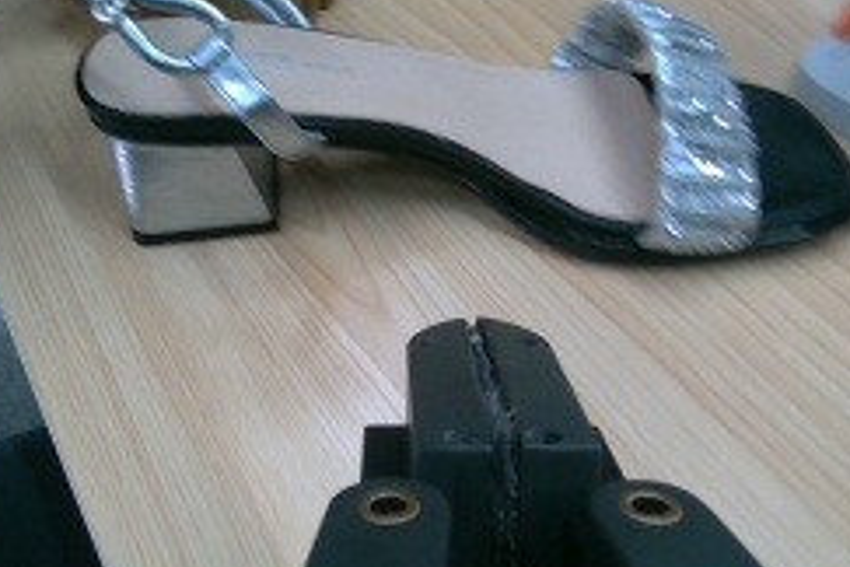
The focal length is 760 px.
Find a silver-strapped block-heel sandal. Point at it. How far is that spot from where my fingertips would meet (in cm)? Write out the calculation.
Where the fingertips would meet: at (467, 383), depth: about 11.2 cm
Silver-strapped block-heel sandal: at (715, 169), depth: about 22.0 cm
Ahead = object depth - fingertip depth = 22.0 - 11.2 = 10.8 cm
Right of the fingertips: about 8.1 cm
Down from the fingertips: about -5.6 cm
Distance = sqrt(ahead^2 + right^2 + down^2) = sqrt(10.8^2 + 8.1^2 + (-5.6)^2) = 14.6 cm
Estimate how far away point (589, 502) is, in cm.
7.3
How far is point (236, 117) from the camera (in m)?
0.213
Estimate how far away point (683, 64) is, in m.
0.229
